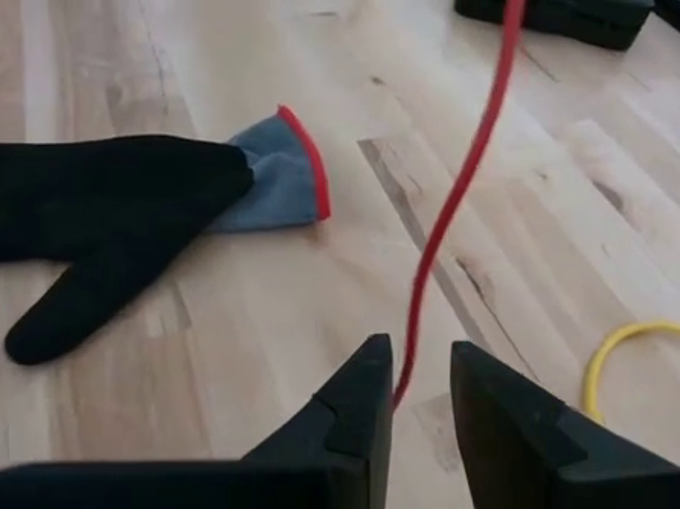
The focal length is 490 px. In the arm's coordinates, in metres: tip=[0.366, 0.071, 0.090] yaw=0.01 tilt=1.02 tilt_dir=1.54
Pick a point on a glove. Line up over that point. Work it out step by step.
Glove: at (69, 203)
Spot straight below the gripper: (388, 481)
Gap right in the picture: about -0.152 m
Gap up in the picture: about 0.116 m
Picture right, in the arm's axes = (cos(yaw), sin(yaw)) = (cos(0.01), sin(0.01)) = (1.000, 0.010)
Picture up, in the arm's axes = (-sin(yaw), cos(yaw)) = (-0.010, 1.000)
Move = gap right * picture right + gap up * picture up = -0.152 * (1.000, 0.010) + 0.116 * (-0.010, 1.000) = (-0.153, 0.114) m
Target = tip + move = (0.366, 0.071) + (-0.153, 0.114) = (0.213, 0.185) m
Distance to move = sqrt((-0.153)^2 + 0.114^2) = 0.191 m
Lined up already (within 0.02 m)? 0.191 >= 0.02, so no
